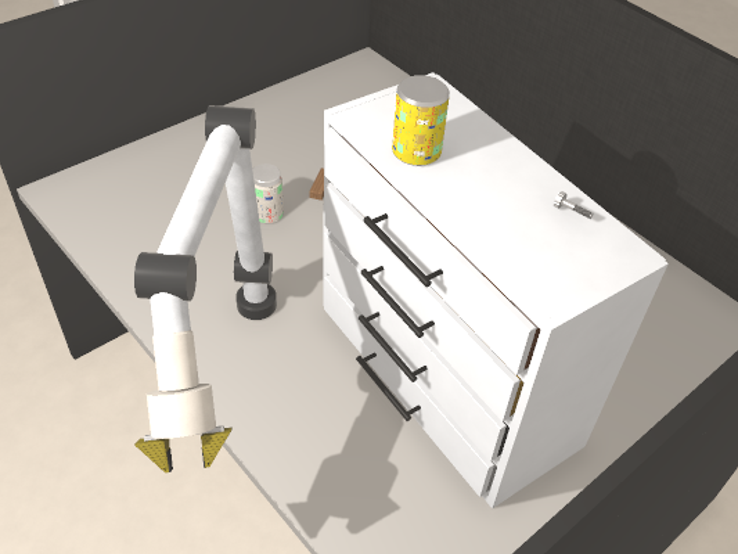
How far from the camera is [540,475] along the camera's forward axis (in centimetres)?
135.5

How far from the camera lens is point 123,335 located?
2291 millimetres

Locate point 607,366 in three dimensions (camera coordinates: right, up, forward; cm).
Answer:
(35.4, -13.3, 118.9)

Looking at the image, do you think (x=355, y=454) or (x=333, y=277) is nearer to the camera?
(x=355, y=454)

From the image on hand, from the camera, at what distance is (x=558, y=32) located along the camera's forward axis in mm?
1703

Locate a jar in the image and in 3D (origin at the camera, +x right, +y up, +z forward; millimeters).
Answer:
(269, 193), at (-206, 173, 1681)

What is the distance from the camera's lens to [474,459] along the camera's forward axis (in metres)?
1.269

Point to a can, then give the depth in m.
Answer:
[420, 119], 1.115 m

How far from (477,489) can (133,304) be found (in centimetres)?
74.8

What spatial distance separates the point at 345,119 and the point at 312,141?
71.5 centimetres

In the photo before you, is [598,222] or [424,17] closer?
[598,222]

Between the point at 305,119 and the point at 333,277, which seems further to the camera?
the point at 305,119

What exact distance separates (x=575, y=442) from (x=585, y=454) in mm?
57

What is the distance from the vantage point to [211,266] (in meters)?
1.656

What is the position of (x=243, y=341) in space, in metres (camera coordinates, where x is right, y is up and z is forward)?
(-0.237, -0.121, 1.528)

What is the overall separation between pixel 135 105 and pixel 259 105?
1.038ft

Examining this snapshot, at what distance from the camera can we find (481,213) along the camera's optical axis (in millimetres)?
1114

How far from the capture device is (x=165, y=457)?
1.018 meters

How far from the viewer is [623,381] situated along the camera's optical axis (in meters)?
1.500
